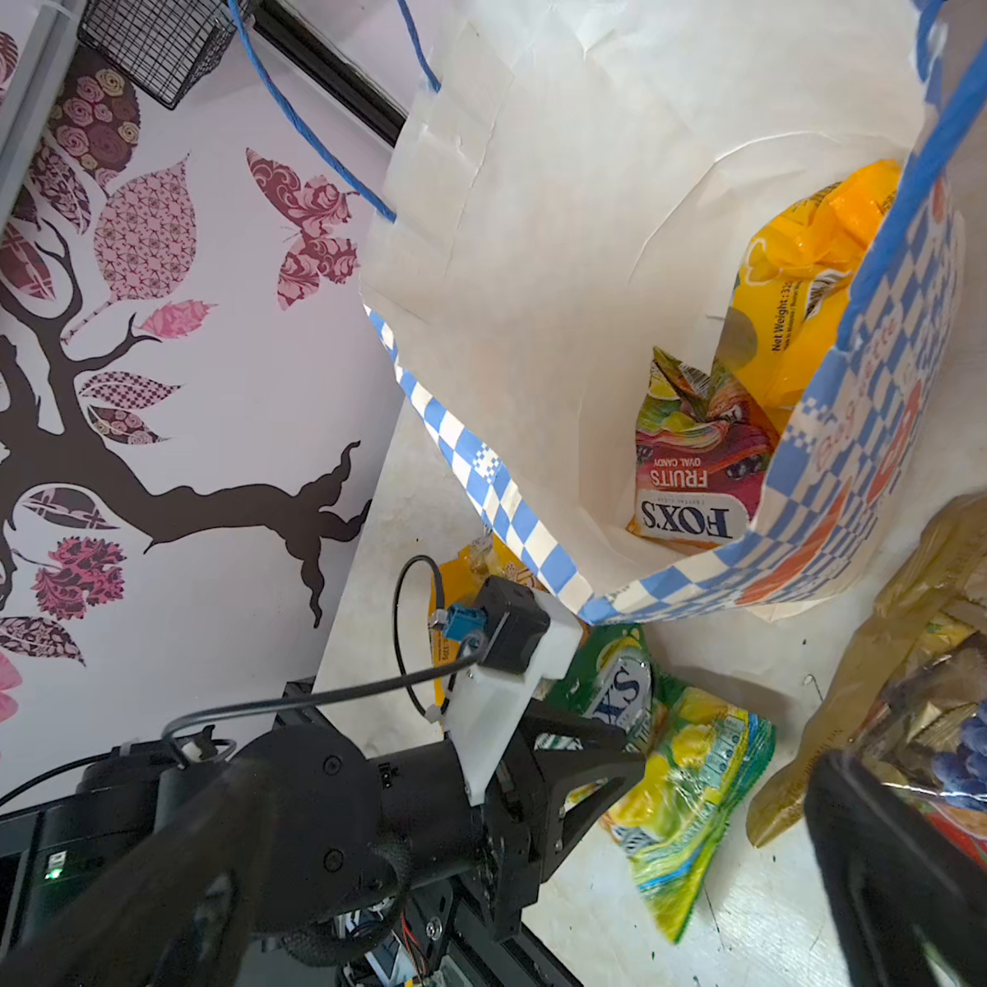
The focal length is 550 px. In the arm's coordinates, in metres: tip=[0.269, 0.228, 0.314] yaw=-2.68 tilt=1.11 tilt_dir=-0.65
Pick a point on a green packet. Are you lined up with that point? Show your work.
Green packet: pixel (706, 742)
Going straight down, the gripper lands at: (920, 785)
Error right in the picture ~ -0.099 m
Error up in the picture ~ 0.020 m
Picture right, in the arm's axes = (cos(yaw), sin(yaw)) = (cos(-2.68), sin(-2.68)) = (-0.895, -0.445)
Picture up, in the arm's axes = (-sin(yaw), cos(yaw)) = (0.445, -0.895)
Move = error right * picture right + error up * picture up = -0.099 * (-0.895, -0.445) + 0.020 * (0.445, -0.895) = (0.098, 0.026) m
Target = tip + move = (0.269, 0.228) + (0.098, 0.026) = (0.367, 0.254) m
Distance to move = sqrt(0.098**2 + 0.026**2) = 0.101 m
Lined up (within 0.02 m)? 0.101 >= 0.02, so no
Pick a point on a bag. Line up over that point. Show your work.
Bag: pixel (613, 138)
Going straight down, the gripper lands at: (920, 785)
Error right in the picture ~ -0.052 m
Error up in the picture ~ 0.358 m
Picture right, in the arm's axes = (cos(yaw), sin(yaw)) = (cos(-2.68), sin(-2.68)) = (-0.895, -0.445)
Picture up, in the arm's axes = (-sin(yaw), cos(yaw)) = (0.445, -0.895)
Move = error right * picture right + error up * picture up = -0.052 * (-0.895, -0.445) + 0.358 * (0.445, -0.895) = (0.206, -0.297) m
Target = tip + move = (0.269, 0.228) + (0.206, -0.297) = (0.475, -0.069) m
Distance to move = sqrt(0.206**2 + (-0.297)**2) = 0.361 m
Lined up before moving (within 0.02 m)? 0.361 >= 0.02, so no
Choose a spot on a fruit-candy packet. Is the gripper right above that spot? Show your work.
Fruit-candy packet: pixel (706, 433)
Going straight down, the gripper lands at: (920, 785)
Error right in the picture ~ -0.062 m
Error up in the picture ~ 0.197 m
Picture right, in the arm's axes = (cos(yaw), sin(yaw)) = (cos(-2.68), sin(-2.68)) = (-0.895, -0.445)
Picture up, in the arm's axes = (-sin(yaw), cos(yaw)) = (0.445, -0.895)
Move = error right * picture right + error up * picture up = -0.062 * (-0.895, -0.445) + 0.197 * (0.445, -0.895) = (0.143, -0.149) m
Target = tip + move = (0.269, 0.228) + (0.143, -0.149) = (0.412, 0.079) m
Distance to move = sqrt(0.143**2 + (-0.149)**2) = 0.207 m
Lined up (within 0.02 m)? 0.207 >= 0.02, so no
